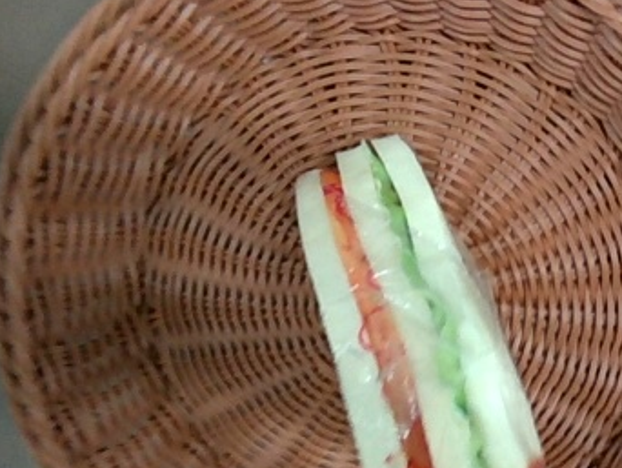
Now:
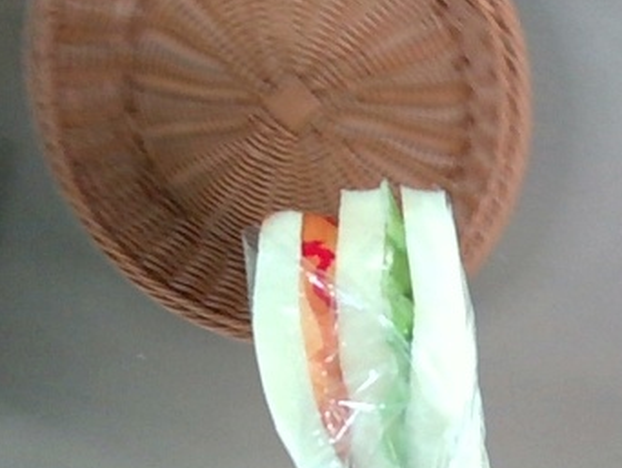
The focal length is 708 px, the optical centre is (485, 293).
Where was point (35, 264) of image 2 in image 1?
out of view
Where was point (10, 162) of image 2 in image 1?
out of view
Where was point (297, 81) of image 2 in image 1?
hidden
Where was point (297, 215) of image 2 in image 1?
moved
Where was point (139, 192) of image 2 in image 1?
[149, 432]
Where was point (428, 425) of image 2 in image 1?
moved
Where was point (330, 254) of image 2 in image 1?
moved
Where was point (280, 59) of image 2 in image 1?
hidden
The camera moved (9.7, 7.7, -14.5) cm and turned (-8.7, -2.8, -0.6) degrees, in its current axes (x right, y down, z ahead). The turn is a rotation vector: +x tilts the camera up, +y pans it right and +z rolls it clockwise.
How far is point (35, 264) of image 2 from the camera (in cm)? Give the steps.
Match in image 1: out of view, so can't triangulate
Estimated depth ≈ 50.5 cm
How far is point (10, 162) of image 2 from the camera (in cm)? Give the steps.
Match in image 1: out of view, so can't triangulate
Estimated depth ≈ 48.1 cm
